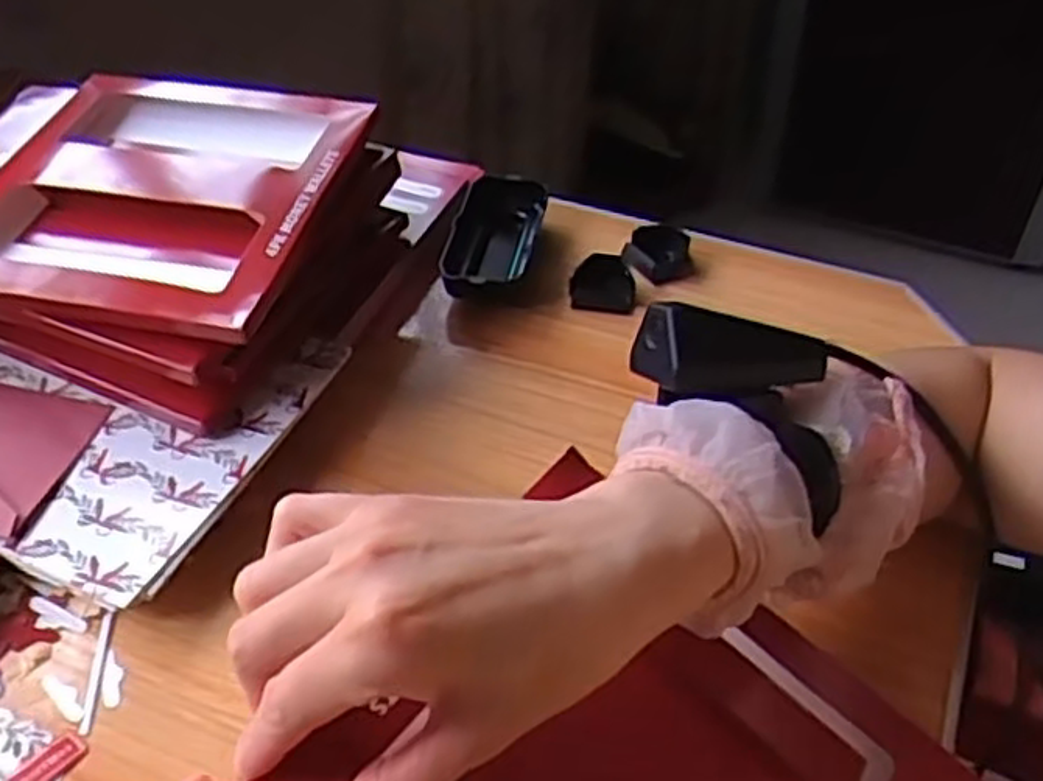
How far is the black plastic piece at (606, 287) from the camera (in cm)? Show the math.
Opposite edges: (568, 284), (635, 285)
Real span: about 4.1 cm
Apparent span = sqrt((635 - 568)^2 + (285 - 284)^2) = 67 px
Focal length: about 980 px
Depth = focal length * real span / apparent span = 980 * 4.1 / 67 = 60.0 cm
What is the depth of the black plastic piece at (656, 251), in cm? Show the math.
Opposite edges: (621, 255), (690, 255)
Real span: about 4.3 cm
Apparent span = 690 - 621 = 69 px
Depth = focal length * real span / apparent span = 980 * 4.3 / 69 = 61.1 cm
